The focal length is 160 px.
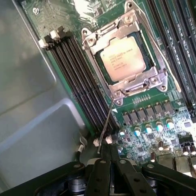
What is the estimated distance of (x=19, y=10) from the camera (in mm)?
201

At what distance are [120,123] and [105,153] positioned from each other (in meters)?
0.099

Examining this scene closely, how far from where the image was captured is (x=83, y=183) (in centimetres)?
9.5

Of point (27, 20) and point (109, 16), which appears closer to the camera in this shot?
point (109, 16)

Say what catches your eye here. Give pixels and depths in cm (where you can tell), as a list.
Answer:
- metal-framed socket (155, 80): 17.7 cm
- cpu (123, 60): 17.9 cm
- thin wire socket lever (108, 117)

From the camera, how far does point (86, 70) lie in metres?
0.204

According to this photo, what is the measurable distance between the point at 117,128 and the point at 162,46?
116 millimetres

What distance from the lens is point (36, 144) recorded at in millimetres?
164

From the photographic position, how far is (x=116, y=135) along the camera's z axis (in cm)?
20.9

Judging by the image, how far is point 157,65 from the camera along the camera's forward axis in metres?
0.175

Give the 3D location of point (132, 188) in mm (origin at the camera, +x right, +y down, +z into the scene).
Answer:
(16, 42, 73)

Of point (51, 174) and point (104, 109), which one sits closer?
point (51, 174)

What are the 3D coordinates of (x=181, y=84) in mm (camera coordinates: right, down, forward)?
(91, -14, 174)

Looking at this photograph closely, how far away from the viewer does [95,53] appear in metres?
0.188

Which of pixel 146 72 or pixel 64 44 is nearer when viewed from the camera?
pixel 146 72

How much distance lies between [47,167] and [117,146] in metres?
0.107

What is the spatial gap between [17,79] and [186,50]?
175 millimetres

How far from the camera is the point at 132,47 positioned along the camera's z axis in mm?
171
